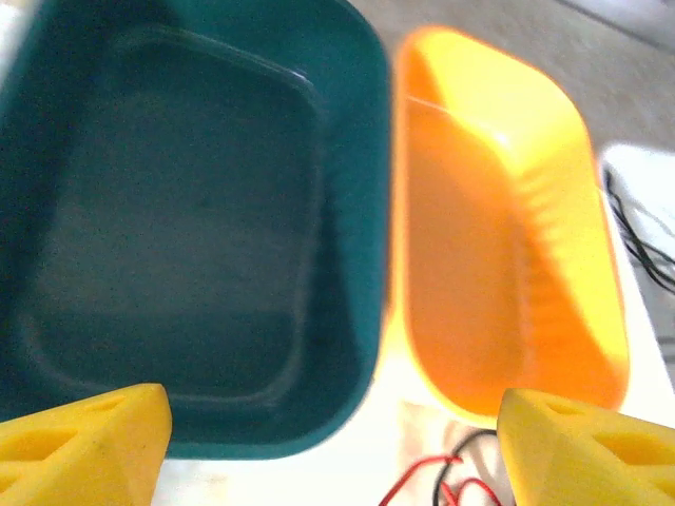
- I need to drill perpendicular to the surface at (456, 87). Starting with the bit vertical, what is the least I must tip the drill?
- 80°
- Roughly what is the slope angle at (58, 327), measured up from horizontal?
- 1°
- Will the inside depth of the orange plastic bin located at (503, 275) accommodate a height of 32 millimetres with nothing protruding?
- Yes
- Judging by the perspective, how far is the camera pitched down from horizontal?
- 59°
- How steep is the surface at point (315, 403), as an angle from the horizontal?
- 86°
